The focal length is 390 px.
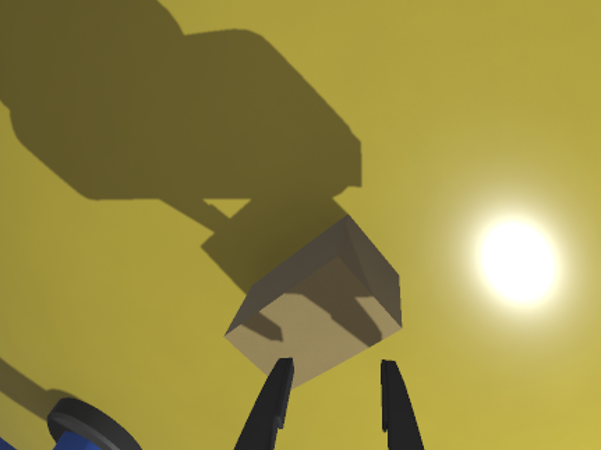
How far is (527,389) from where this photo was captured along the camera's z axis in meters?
0.17

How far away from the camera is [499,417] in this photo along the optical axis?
0.583 feet

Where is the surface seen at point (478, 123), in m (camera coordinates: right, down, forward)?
(0.063, -0.038, 0.128)

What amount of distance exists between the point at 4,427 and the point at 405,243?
488mm

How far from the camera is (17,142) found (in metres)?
0.17

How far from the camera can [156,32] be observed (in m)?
0.14

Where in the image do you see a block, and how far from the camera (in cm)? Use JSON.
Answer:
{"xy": [320, 305], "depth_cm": 12.6}

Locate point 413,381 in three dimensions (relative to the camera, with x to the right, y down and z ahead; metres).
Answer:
(0.055, 0.078, 0.177)

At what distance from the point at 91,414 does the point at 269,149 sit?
9.40 inches

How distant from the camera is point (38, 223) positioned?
18.9 centimetres

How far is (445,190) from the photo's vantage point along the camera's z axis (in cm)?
14.0

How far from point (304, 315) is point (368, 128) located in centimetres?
7.0

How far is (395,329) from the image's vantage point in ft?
0.41

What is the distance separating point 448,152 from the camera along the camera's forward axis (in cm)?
13.4
